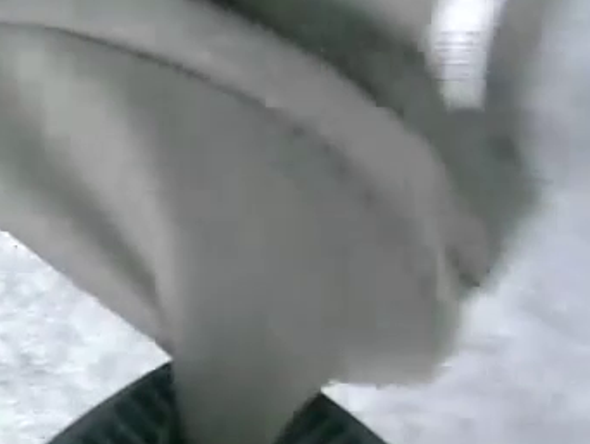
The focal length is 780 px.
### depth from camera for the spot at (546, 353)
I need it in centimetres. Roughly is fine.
About 22cm

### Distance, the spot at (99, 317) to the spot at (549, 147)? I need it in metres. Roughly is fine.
About 0.13m

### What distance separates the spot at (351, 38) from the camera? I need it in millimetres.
About 175mm

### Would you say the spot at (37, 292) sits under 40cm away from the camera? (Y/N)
Y

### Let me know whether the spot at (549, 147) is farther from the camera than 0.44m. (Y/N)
N

